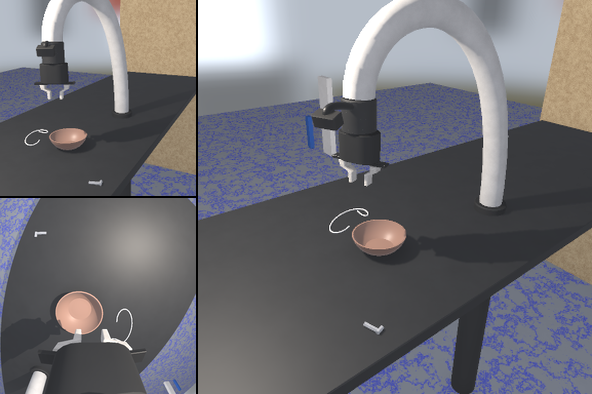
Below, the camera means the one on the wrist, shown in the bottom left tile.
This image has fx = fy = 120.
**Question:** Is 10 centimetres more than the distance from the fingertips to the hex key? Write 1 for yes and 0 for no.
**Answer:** 0

